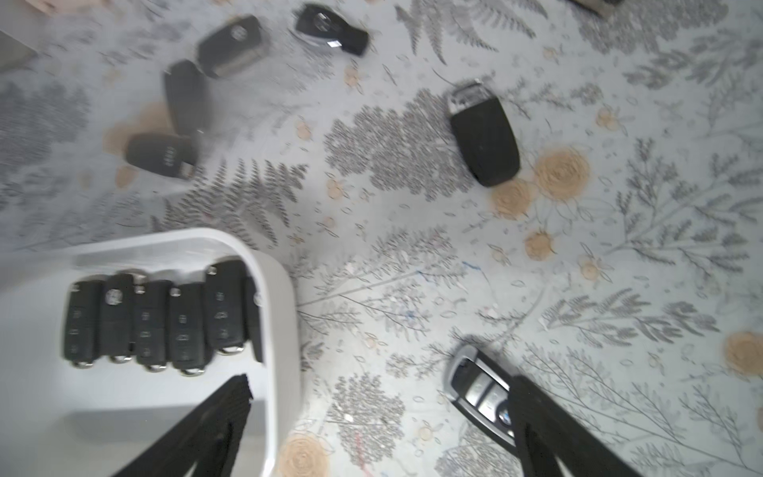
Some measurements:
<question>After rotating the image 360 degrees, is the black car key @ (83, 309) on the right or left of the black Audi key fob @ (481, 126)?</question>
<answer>Left.</answer>
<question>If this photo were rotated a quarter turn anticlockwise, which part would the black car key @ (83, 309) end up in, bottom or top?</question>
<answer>Bottom.</answer>
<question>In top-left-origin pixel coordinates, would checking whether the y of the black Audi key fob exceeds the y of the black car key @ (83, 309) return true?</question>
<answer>No.</answer>
